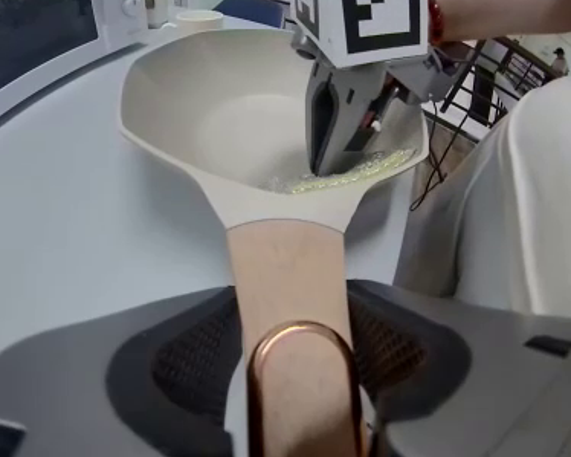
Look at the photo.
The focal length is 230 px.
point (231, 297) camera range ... 10 centimetres
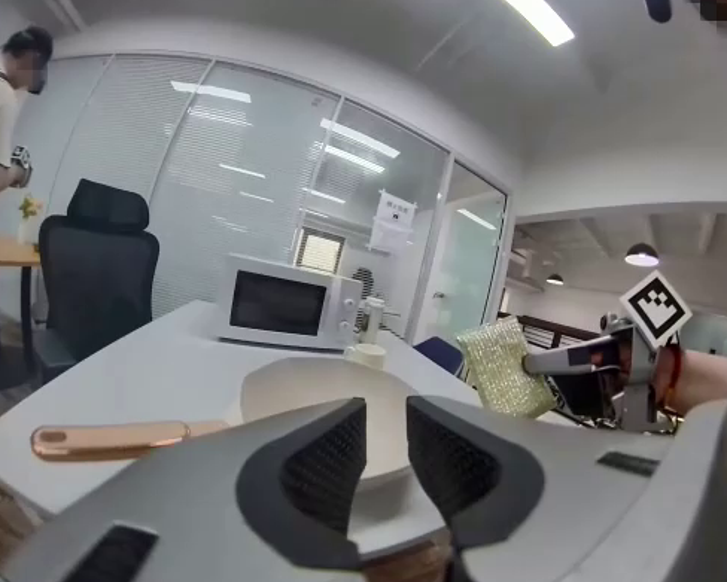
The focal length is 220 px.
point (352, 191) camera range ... 154 centimetres
